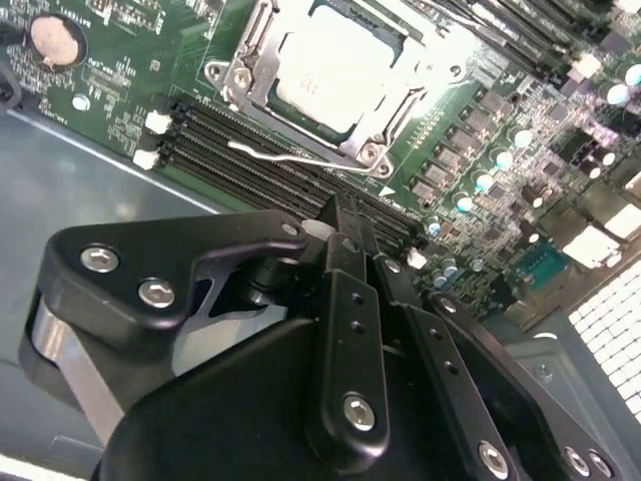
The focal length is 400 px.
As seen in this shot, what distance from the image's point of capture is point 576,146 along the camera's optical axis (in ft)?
0.617

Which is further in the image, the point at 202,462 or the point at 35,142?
the point at 35,142

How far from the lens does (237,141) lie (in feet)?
0.652

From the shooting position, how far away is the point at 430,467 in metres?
0.066

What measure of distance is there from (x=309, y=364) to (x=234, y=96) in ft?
0.480

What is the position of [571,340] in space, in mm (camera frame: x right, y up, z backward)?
(126, -51, -196)

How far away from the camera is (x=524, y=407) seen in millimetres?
90

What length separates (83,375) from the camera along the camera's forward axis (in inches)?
2.61

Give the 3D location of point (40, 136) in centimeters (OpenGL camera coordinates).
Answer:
(-13.6, 5.0, -19.2)

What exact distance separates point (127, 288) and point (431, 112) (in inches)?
6.42

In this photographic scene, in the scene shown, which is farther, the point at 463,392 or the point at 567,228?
the point at 567,228

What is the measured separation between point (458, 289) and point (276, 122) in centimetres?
14.8

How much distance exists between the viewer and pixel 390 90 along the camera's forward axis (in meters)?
0.177

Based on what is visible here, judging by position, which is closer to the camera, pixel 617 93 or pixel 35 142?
pixel 617 93

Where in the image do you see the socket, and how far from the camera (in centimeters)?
(331, 75), 17.4 centimeters

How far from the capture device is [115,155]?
0.204 metres

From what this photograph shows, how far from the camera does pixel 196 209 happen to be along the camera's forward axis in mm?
210

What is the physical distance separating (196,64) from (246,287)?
124 mm
